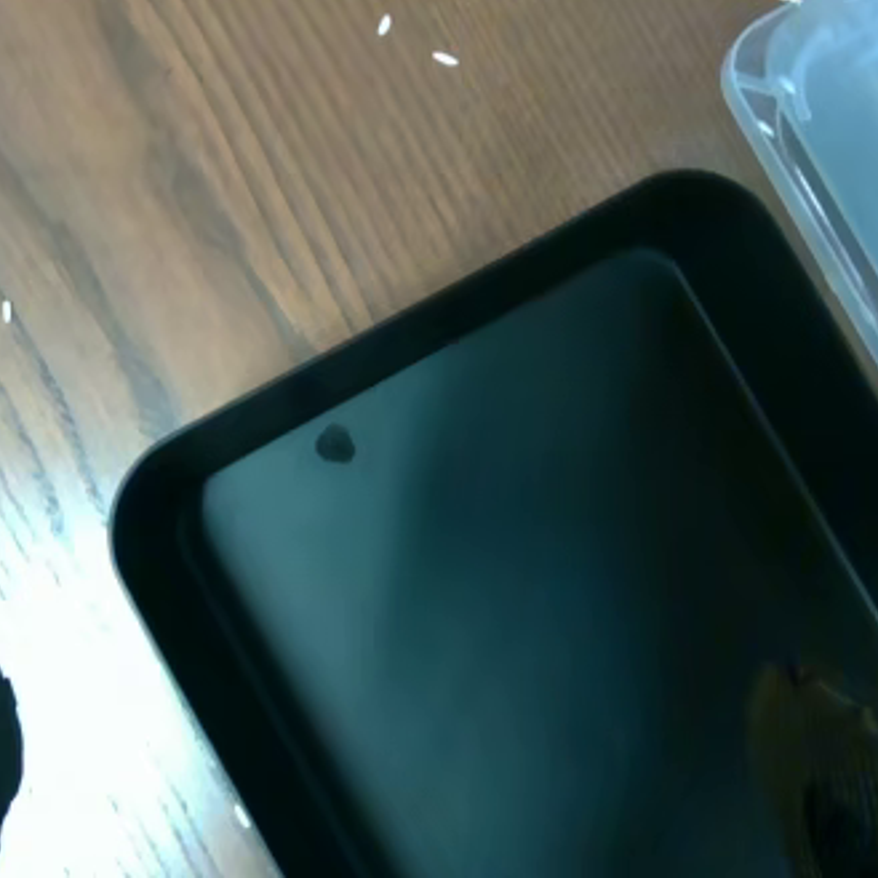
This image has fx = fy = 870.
the black tray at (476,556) left-right offset from the jaws	right 2.8 centimeters
